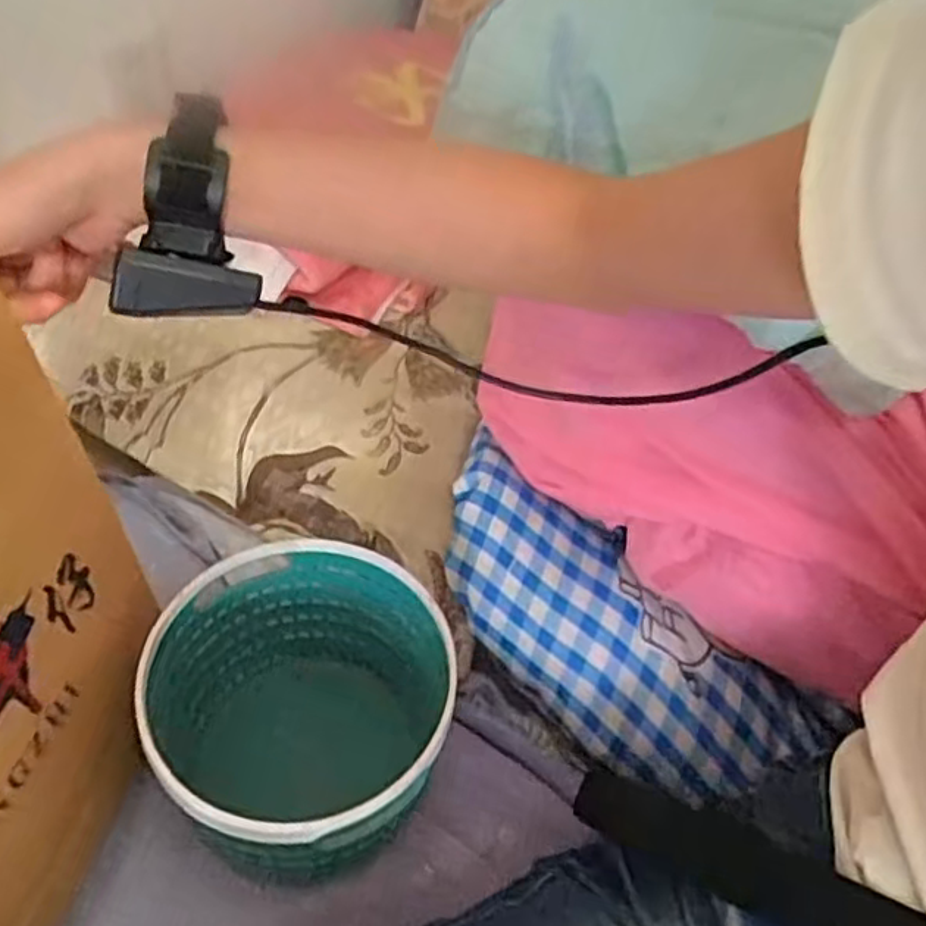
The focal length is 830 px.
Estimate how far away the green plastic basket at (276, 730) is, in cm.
50.3
